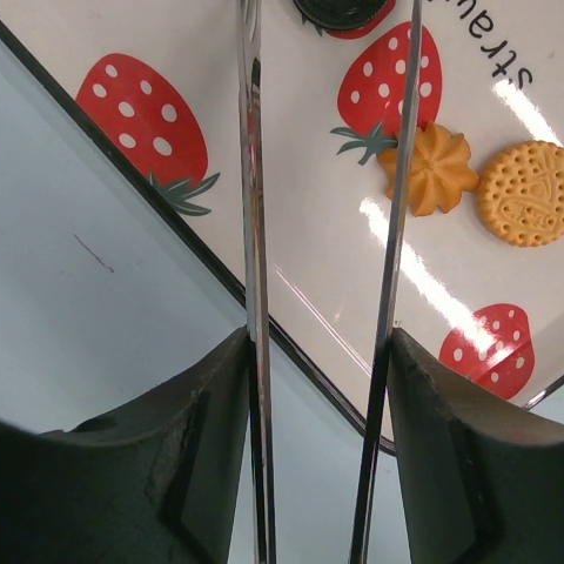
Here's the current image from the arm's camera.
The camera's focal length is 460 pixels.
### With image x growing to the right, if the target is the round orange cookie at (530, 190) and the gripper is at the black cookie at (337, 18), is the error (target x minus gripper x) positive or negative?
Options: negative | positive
positive

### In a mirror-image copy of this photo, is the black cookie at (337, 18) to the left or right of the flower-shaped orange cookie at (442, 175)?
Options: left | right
right

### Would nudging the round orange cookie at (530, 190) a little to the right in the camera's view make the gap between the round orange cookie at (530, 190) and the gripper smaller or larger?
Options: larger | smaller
larger

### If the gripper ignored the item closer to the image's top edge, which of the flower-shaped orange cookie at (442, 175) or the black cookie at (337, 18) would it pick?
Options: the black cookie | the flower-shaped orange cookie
the flower-shaped orange cookie

